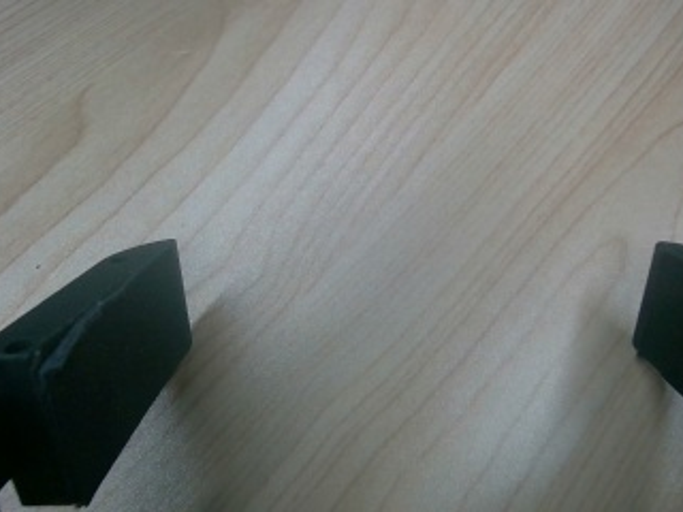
whether the point at (244, 80) is farther from the viewer than the point at (242, 444) Yes.
Please compute the straight-line distance between the point at (400, 278) and the point at (280, 329). Answer in inches. roughly 0.8 inches
Could you check if the point at (359, 451) is closer to the camera than 5 inches? Yes.
Determine the additional camera distance of the point at (400, 278) over the point at (37, 423). Answer in inches. Estimated 1.1 inches.
What's the depth to the point at (280, 329)? Answer in inches. Estimated at 2.7 inches.
How far away does the point at (287, 193) sit from the point where this was shot? Answer in inches. It's roughly 3.1 inches from the lens.
dist the point at (242, 444) to the point at (244, 80)? Answer in inches. ~2.5 inches
